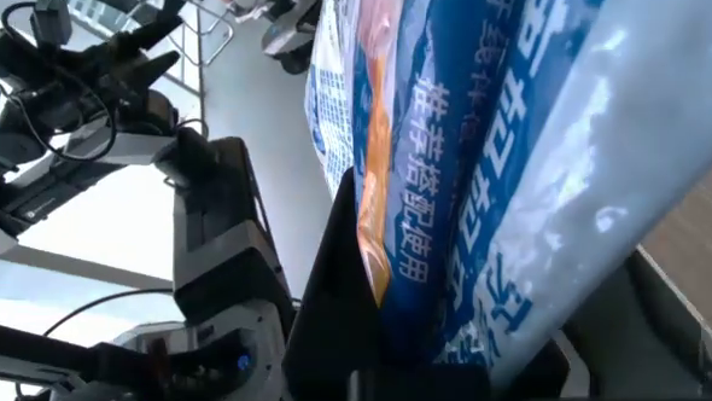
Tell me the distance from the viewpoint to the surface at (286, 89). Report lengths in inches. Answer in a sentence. From the lens, the surface at (286, 89) is about 85.2 inches away.
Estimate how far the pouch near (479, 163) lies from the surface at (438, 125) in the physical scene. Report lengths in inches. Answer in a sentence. The real-world distance between the surface at (438, 125) and the pouch near (479, 163) is approximately 0.4 inches.
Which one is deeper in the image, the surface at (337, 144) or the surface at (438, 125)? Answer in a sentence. Between the surface at (337, 144) and the surface at (438, 125), the one that lies farther from the camera is the surface at (337, 144).
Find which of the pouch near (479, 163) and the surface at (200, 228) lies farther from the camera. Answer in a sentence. Out of the pouch near (479, 163) and the surface at (200, 228), the one further from the camera is the surface at (200, 228).
